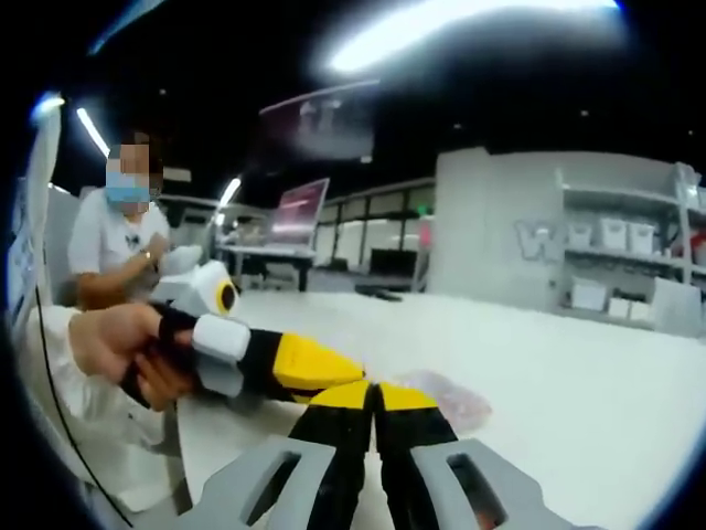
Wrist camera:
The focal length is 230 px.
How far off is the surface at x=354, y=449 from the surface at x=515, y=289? 2.87m
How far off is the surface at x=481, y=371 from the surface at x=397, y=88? 2.92m
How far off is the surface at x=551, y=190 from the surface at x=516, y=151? 0.71m
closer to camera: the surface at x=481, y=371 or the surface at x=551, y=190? the surface at x=481, y=371
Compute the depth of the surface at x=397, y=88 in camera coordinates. 2.05m
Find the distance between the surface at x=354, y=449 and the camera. 0.06m
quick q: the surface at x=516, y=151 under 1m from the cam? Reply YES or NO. NO
